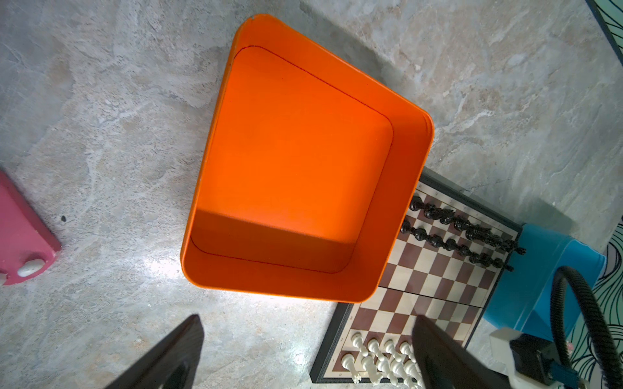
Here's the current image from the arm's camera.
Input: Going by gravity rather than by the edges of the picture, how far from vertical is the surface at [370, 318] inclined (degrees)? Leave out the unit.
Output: 89
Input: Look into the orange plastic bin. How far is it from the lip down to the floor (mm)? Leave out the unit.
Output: 52
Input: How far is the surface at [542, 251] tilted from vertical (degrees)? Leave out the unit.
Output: 7
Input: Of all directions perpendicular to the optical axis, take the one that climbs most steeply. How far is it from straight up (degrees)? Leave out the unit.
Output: 66
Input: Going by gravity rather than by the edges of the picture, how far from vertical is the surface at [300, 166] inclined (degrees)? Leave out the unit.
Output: 89
